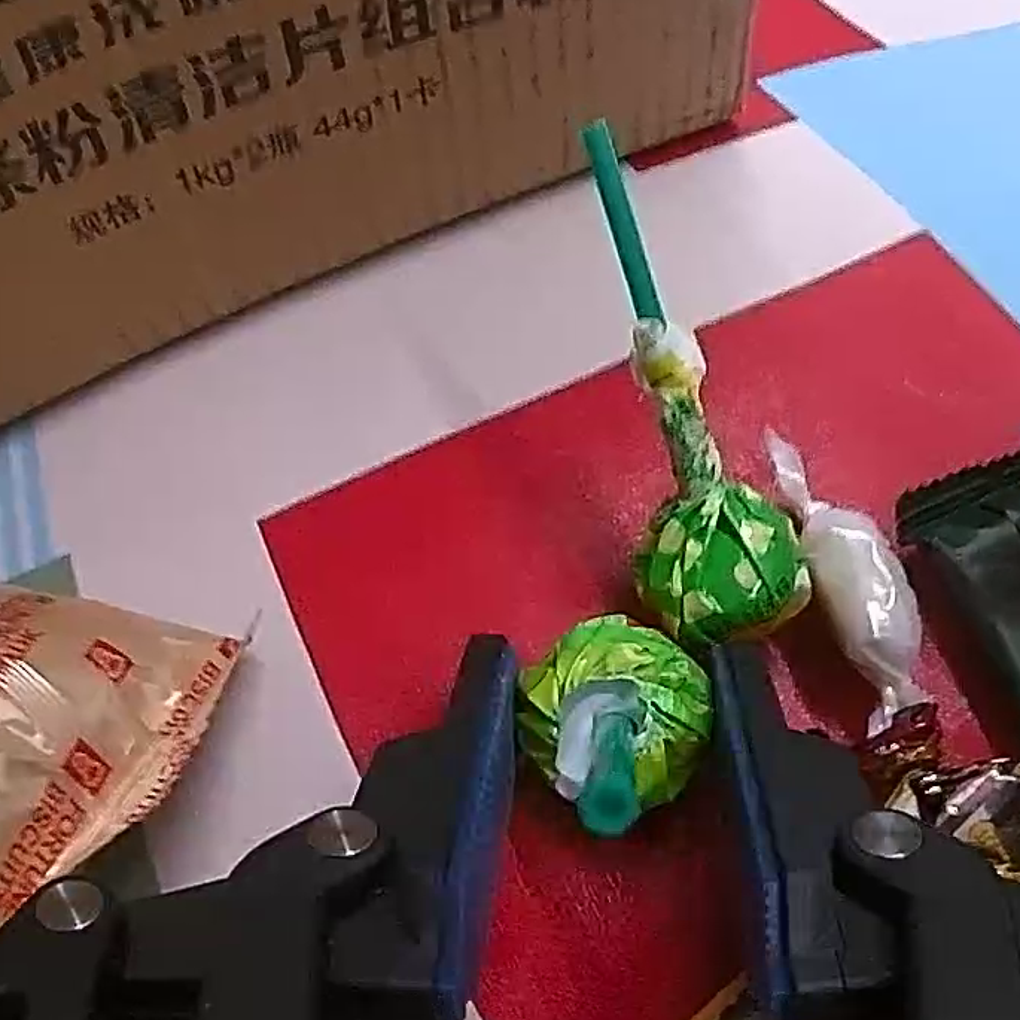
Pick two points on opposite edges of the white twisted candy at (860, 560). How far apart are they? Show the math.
Actual size: about 1.3 cm
Edge pixels: (811, 585), (891, 545)
Apparent size = sqrt((891 - 811)^2 + (585 - 545)^2) = 89 px
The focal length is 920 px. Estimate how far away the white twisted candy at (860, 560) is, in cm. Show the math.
Distance from the camera = focal length * actual size / apparent size = 920 * 1.3 / 89 = 13.4 cm
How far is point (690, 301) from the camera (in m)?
0.180
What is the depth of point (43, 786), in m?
0.094
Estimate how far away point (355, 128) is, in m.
0.156
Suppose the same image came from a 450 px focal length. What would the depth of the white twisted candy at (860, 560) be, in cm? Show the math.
Distance from the camera = focal length * actual size / apparent size = 450 * 1.3 / 89 = 6.6 cm
